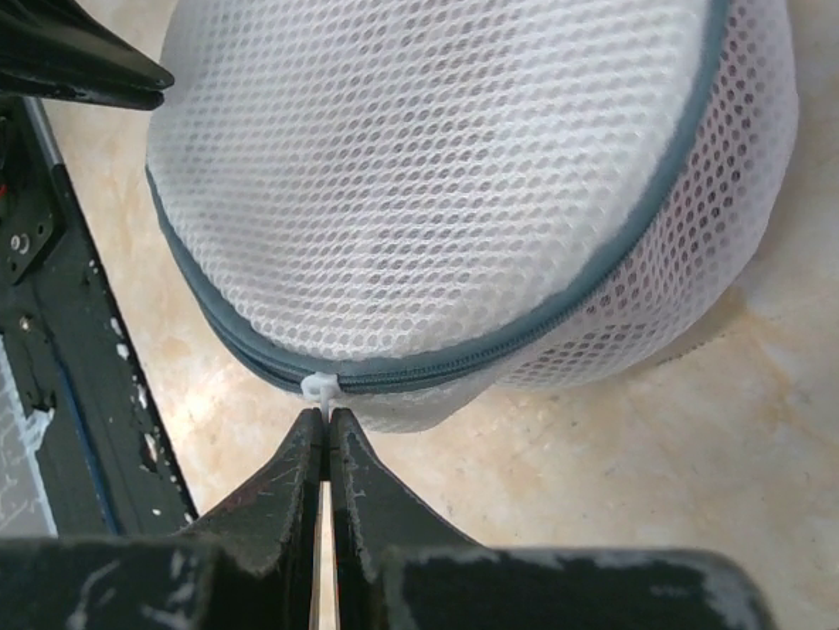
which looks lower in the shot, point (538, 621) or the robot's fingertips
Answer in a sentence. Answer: In the shot, point (538, 621) appears lower than the robot's fingertips.
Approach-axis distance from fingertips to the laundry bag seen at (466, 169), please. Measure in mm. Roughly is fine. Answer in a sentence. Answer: In the pointing direction, the distance still to close between the jaws and the laundry bag seen at (466, 169) is 46 millimetres.
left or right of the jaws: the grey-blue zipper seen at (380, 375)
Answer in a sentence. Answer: For alignment with the grey-blue zipper seen at (380, 375), the direction of travel is right.
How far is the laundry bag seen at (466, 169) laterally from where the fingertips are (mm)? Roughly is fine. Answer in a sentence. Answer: Laterally, the laundry bag seen at (466, 169) lies away from the gripper tips by 34 millimetres right.
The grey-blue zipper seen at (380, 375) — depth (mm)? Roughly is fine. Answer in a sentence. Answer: From where the picture was taken, the grey-blue zipper seen at (380, 375) is about 141 millimetres away.
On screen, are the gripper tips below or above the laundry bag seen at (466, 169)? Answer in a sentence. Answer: The gripper tips appear below the laundry bag seen at (466, 169) in the image.
